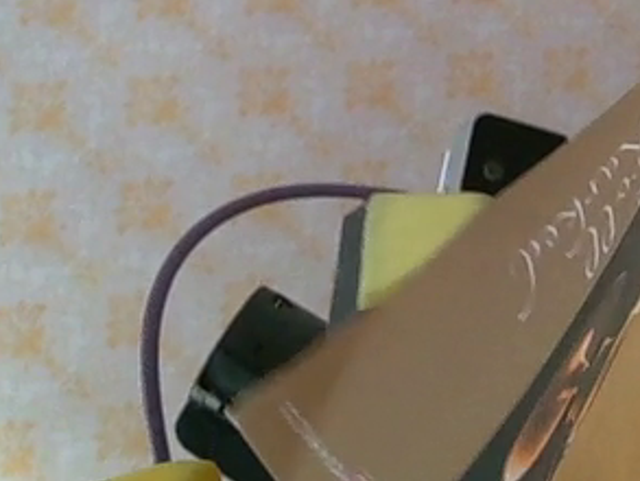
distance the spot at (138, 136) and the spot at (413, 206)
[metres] 0.589
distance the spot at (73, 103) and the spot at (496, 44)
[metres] 0.380
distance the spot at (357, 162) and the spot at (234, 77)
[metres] 0.132
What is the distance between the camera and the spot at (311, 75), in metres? 0.780
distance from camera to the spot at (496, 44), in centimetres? 78.0
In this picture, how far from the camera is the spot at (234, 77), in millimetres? 780
